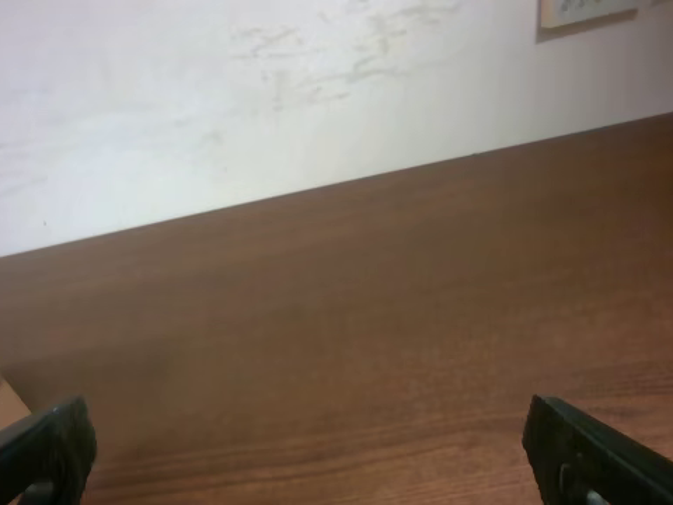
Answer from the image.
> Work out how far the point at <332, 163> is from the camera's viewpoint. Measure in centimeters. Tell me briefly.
Approximately 61 cm.
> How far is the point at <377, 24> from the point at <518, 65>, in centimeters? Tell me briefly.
About 19 cm apart.
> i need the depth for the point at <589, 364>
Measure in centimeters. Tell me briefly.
31 cm or so.
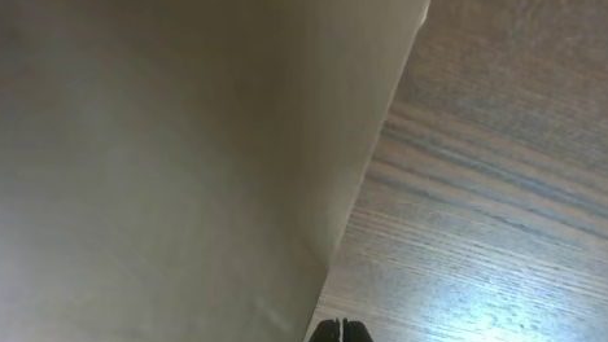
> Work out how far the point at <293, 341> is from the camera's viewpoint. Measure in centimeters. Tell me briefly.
Approximately 20 cm.
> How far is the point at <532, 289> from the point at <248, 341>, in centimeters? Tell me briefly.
About 14 cm apart.
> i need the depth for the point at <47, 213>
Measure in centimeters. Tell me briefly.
20 cm or so.
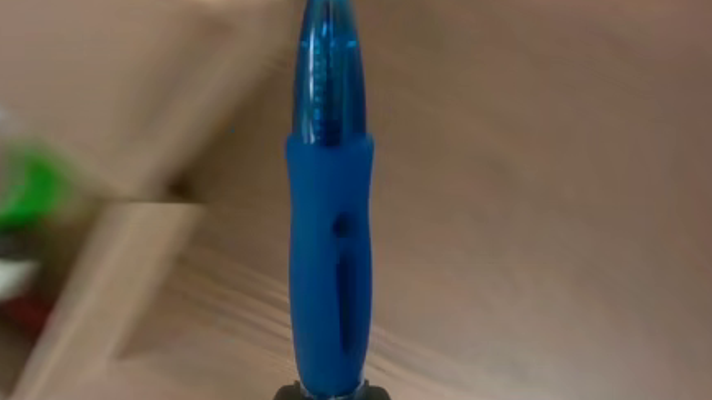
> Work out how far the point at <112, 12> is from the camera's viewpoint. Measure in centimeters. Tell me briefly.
Approximately 30 cm.
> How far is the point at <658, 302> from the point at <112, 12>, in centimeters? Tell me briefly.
About 38 cm apart.
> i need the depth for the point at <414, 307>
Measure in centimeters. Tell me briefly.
35 cm or so.
